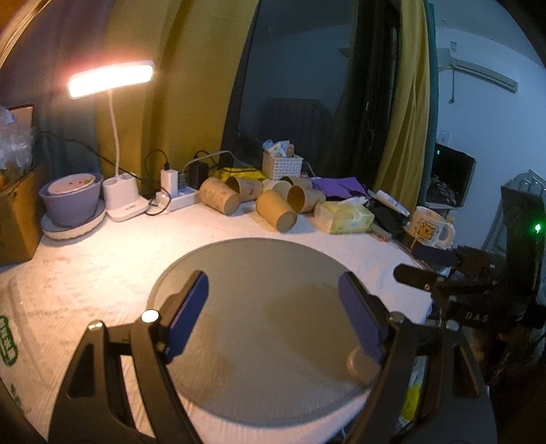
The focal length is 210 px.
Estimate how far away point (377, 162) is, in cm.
105.2
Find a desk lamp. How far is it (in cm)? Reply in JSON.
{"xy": [124, 202], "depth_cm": 38.9}
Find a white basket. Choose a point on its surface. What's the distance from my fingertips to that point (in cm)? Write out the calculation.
Where the fingertips would meet: pixel (271, 275), depth: about 13.1 cm
White basket: pixel (273, 167), depth: about 57.8 cm
Forward = object depth - fingertip depth = 57.8 - 13.1 = 44.7 cm
Right of the fingertips: about 0.5 cm
Down from the fingertips: about -18.6 cm
Distance = sqrt(forward^2 + right^2 + down^2) = sqrt(44.7^2 + 0.5^2 + (-18.6)^2) = 48.4 cm
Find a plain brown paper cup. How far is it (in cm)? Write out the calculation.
Location: (249, 188)
Edge pixels: (241, 202), (245, 178)
Apparent size = sqrt((245 - 241)^2 + (202 - 178)^2) = 24 px
Actual size: about 6.0 cm
Distance from the camera = focal length * actual size / apparent size = 210 * 6.0 / 24 = 52.5 cm
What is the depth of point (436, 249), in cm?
17.7
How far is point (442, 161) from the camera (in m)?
1.307
